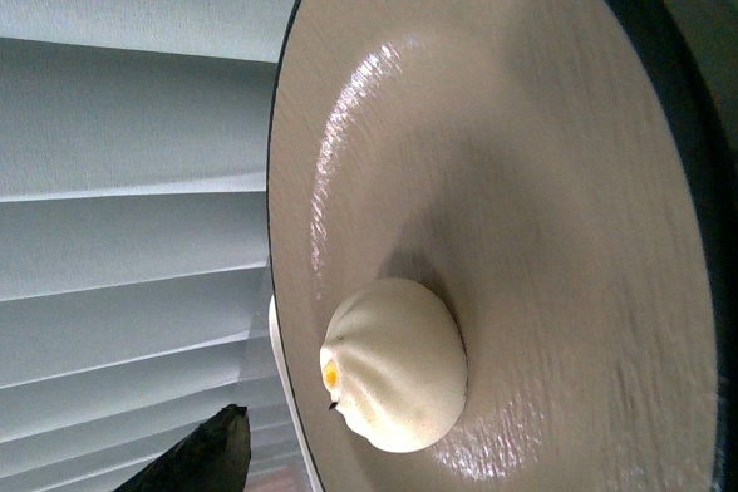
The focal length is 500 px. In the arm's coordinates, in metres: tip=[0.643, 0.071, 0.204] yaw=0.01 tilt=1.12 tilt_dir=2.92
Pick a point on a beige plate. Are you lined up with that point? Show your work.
Beige plate: pixel (472, 149)
Where the gripper would land if lowered straight down: (559, 389)
Gap right in the image ≈ -0.036 m
Gap up in the image ≈ 0.051 m
Image right, in the arm's axes = (cos(yaw), sin(yaw)) = (cos(0.01), sin(0.01)) = (1.000, 0.010)
Image up, in the arm's axes = (-sin(yaw), cos(yaw)) = (-0.010, 1.000)
Move = gap right · image right + gap up · image up = -0.036 · (1.000, 0.010) + 0.051 · (-0.010, 1.000) = (-0.037, 0.051) m
Goal = tip + move = (0.643, 0.071) + (-0.037, 0.051) = (0.606, 0.122) m
Distance to move = √((-0.037)² + 0.051²) = 0.063 m
Lined up (within 0.02 m)? 0.063 ≥ 0.02, so no
